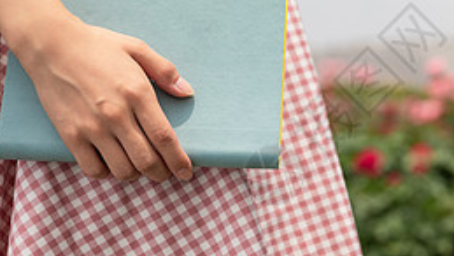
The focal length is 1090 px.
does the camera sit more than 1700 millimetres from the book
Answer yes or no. no
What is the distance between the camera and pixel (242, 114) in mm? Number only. 817
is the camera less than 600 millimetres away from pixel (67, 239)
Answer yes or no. no
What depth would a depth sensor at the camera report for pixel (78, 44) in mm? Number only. 775
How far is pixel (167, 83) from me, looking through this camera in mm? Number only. 795
